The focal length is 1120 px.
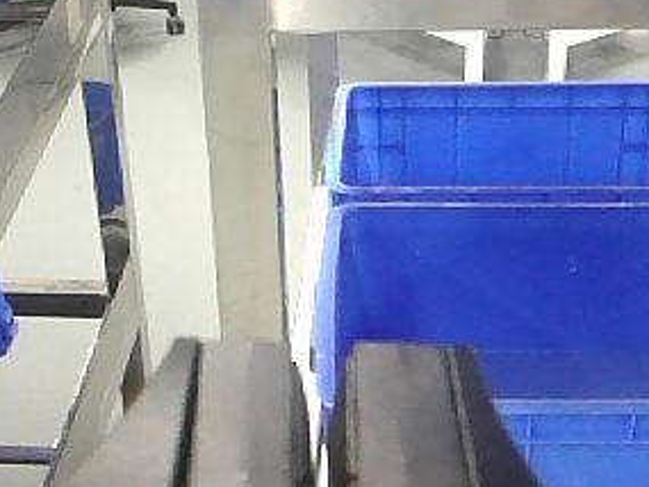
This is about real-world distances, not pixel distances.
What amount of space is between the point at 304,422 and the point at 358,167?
4.142ft

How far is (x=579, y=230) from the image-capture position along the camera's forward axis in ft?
3.370

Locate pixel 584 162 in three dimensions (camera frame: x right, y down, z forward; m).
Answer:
(0.309, -0.097, 1.353)

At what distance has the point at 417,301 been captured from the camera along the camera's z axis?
1064mm

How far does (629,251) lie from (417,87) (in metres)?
0.387

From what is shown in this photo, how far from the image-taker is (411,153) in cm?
135.6

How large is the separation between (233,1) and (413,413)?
19.68 inches

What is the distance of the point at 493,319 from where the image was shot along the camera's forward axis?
106.9 centimetres

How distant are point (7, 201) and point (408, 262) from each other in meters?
0.367

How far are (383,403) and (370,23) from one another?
0.496 meters

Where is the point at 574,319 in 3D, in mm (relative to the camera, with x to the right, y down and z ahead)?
(233, 70, 1065)

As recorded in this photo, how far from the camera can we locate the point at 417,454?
0.092 m

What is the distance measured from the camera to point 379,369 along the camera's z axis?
103 millimetres

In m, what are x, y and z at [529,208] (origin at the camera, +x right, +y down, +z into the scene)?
(0.184, -0.032, 1.021)

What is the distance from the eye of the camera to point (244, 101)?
60.0 cm

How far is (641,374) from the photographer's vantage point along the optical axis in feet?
3.436

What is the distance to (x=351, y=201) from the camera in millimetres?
1064
